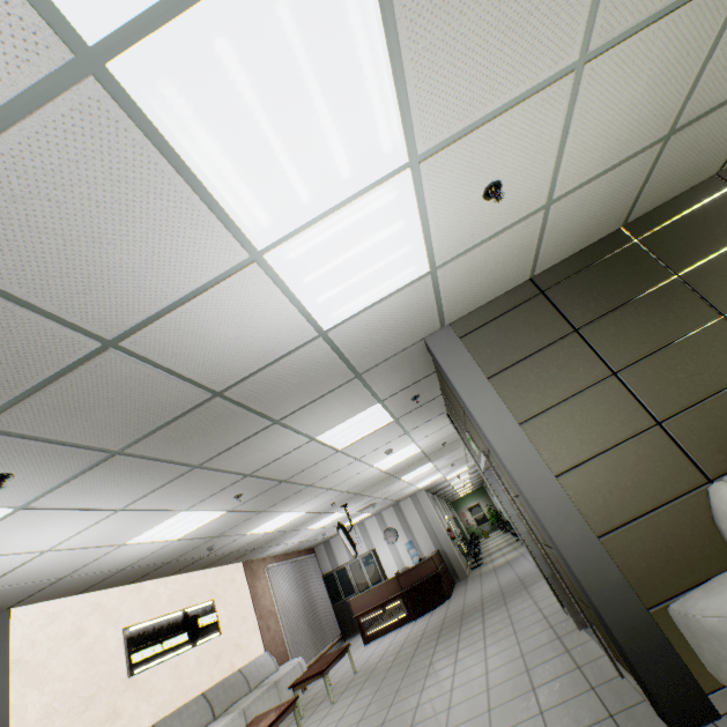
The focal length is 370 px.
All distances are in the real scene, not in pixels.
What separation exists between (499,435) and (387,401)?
72.4 inches

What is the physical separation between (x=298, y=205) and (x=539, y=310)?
2.65 metres

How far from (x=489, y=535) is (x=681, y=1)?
30.0 meters

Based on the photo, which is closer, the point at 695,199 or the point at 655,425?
the point at 655,425

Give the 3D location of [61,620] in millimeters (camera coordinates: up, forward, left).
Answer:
(-3966, 5701, 4663)

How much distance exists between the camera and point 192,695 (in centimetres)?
700

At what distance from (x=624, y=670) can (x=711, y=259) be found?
362cm

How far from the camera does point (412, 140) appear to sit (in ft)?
6.28

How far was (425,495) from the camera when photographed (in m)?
14.5

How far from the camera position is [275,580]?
11.1 m

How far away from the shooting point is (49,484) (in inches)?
120

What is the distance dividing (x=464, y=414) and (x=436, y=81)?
129 inches

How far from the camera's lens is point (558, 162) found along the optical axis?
2523mm

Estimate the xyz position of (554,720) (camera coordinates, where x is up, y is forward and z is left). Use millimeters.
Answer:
(-2979, 3067, -1589)

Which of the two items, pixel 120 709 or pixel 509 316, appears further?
pixel 120 709

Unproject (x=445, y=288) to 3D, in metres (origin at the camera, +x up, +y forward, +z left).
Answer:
(0.65, 3.19, -0.71)

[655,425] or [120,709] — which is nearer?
[655,425]

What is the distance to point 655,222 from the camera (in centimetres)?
359

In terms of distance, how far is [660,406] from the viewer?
301 centimetres

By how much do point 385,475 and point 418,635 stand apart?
11.7 ft

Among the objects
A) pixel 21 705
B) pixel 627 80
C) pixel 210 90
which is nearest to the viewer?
pixel 210 90

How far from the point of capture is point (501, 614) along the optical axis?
673 cm

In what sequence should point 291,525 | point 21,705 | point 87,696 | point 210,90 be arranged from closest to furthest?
1. point 210,90
2. point 21,705
3. point 87,696
4. point 291,525
